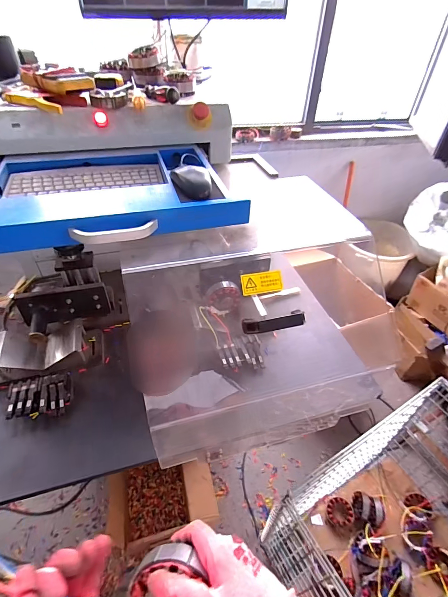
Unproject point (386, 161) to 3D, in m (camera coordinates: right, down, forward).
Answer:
(0.864, -0.728, 1.693)

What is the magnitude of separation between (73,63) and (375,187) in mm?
1594

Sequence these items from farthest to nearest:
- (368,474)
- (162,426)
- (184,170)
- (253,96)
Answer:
1. (253,96)
2. (368,474)
3. (184,170)
4. (162,426)

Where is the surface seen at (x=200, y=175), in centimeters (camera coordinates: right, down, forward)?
(-4.2, -22.1, 56.9)

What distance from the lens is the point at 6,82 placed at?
770mm

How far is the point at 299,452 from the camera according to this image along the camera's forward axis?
132.1 cm

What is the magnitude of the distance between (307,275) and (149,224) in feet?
3.632

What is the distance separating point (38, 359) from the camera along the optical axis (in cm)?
70.2

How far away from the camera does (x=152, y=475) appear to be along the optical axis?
4.107 feet

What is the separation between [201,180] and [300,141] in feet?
3.808

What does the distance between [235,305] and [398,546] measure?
93.4 cm

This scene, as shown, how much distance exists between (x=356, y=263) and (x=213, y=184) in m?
1.243

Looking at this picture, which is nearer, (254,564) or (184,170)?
(254,564)

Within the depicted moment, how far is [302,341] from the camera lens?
0.794m

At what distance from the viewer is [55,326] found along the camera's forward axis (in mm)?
809

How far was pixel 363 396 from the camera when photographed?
124.6 cm

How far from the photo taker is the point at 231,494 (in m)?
1.213

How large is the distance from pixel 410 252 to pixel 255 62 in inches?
46.95

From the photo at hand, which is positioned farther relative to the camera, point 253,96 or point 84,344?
point 253,96

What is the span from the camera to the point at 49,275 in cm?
92.1

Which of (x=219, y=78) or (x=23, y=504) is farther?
(x=219, y=78)

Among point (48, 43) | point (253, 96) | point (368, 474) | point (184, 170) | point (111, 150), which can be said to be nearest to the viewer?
point (184, 170)

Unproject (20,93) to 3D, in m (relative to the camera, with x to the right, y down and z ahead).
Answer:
(-0.435, -0.439, 0.681)
